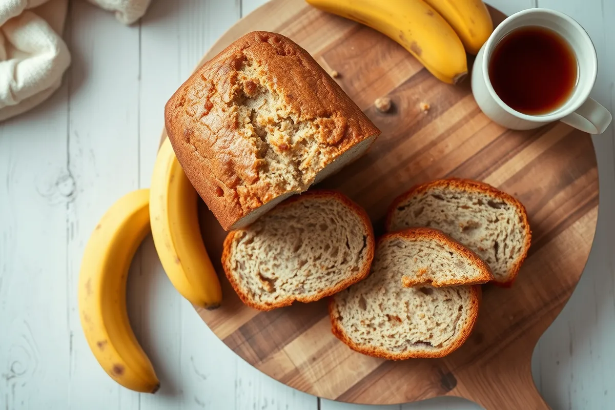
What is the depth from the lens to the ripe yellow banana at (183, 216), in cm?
62.9
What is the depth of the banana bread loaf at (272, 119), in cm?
57.4
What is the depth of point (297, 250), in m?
0.63
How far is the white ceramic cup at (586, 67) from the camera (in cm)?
61.0
